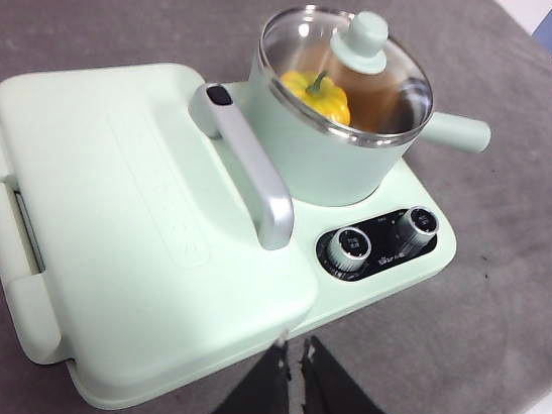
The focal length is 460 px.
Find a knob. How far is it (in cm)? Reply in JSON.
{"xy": [348, 246], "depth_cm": 37.4}
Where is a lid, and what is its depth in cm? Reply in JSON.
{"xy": [333, 66], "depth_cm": 37.2}
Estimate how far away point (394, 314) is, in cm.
44.5
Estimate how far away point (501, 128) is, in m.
0.687
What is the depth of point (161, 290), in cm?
29.1
